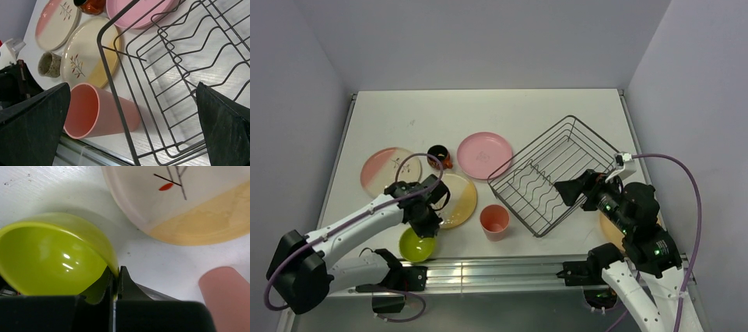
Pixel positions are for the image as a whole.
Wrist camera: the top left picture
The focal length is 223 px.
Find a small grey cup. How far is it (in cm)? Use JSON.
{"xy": [49, 64], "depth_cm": 64.3}
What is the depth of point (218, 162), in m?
0.107
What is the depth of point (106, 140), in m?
0.462
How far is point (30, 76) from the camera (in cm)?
48.0
